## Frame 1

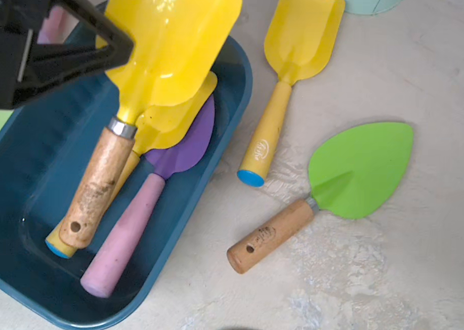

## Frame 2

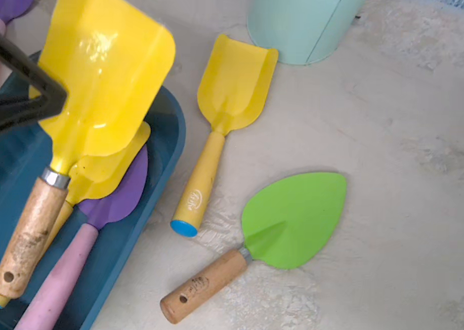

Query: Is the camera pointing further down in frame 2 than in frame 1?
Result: no
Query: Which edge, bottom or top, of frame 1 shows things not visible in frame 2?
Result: bottom
